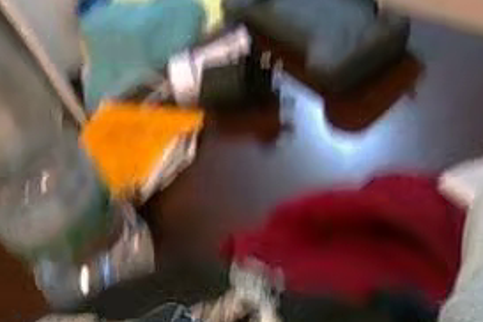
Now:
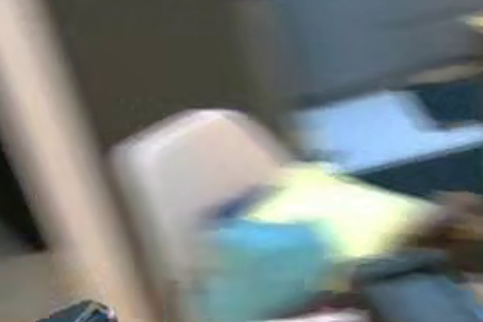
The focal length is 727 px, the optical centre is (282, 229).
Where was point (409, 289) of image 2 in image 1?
out of view
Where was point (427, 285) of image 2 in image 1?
out of view
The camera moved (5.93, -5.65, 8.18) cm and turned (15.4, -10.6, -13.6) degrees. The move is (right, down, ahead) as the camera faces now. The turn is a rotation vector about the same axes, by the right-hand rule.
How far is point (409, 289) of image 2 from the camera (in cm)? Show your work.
In image 1: out of view, so can't triangulate
Depth ~ 56.7 cm
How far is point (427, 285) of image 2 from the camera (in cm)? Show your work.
In image 1: out of view, so can't triangulate
Depth ~ 56.8 cm
